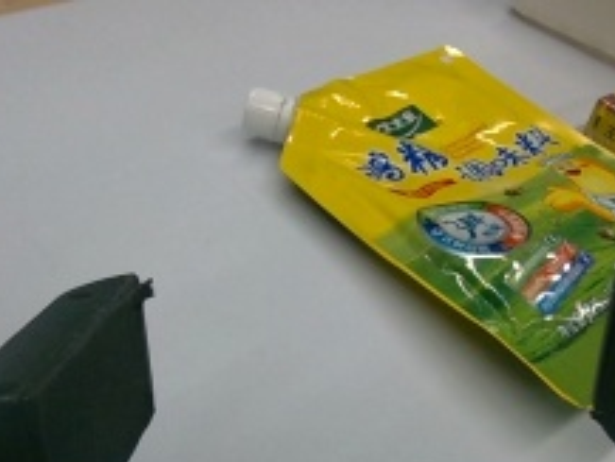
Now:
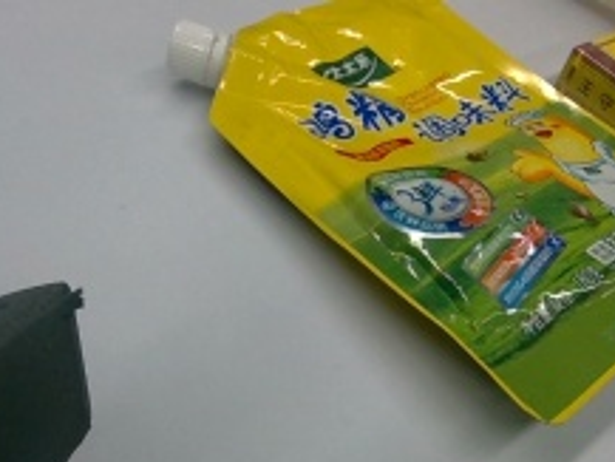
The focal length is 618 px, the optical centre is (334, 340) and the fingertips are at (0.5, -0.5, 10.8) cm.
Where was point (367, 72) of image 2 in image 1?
[413, 125]
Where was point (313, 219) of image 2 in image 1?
[371, 245]
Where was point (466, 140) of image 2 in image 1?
[503, 179]
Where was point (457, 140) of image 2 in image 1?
[496, 179]
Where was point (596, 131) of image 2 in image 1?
out of view
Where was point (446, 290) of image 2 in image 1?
[490, 301]
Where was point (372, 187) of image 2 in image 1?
[423, 218]
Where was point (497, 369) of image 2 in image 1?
[538, 365]
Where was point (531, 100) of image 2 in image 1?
[561, 145]
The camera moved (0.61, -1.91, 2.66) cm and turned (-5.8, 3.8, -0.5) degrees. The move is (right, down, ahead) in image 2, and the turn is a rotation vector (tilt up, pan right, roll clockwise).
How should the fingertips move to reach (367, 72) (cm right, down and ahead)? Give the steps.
Match in image 1: (413, 125)
Lens distortion: small, but the shift is too small to rely on once the turn is undone
Estimated depth ~ 25.7 cm
Right of the camera = (x - centre x) * depth / focal length = (367 - 334) * 25.7 / 618 = 1.4 cm
Down from the camera = (y - centre y) * depth / focal length = (72 - 340) * 25.7 / 618 = -11.1 cm
Offset = (right, down, depth) - fingertips = (1.4, -11.1, 25.7) - (0.5, -0.5, 10.8) = (0.9, -10.6, 14.9) cm
Between the fingers? no
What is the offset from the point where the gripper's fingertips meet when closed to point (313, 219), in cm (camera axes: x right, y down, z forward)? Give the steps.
Match in image 1: (371, 245)
Lens distortion: small
With the camera's turn undone = (371, 245) rotated by (5.8, -3.8, 0.5) degrees = (331, 180)
Parallax in y = 180 - 219 = -39 px
Pixels from centre = 180 - 340 = -160 px
Depth = (focal length * move down - pixels from centre * move ahead) / parallax = (618 * (-1.91) - (-160) * 2.66) / (-39) = (-1180.38 - (-425.6)) / (-39) = -754.78 / (-39) = 19.4 cm
Right of the camera = (x - centre x) * depth / focal length = (313 - 334) * 19.4 / 618 = -0.7 cm
Down from the camera = (y - centre y) * depth / focal length = (219 - 340) * 19.4 / 618 = -3.8 cm
Offset = (right, down, depth) - fingertips = (-0.7, -3.8, 19.4) - (0.5, -0.5, 10.8) = (-1.2, -3.3, 8.6) cm
Between the fingers? no
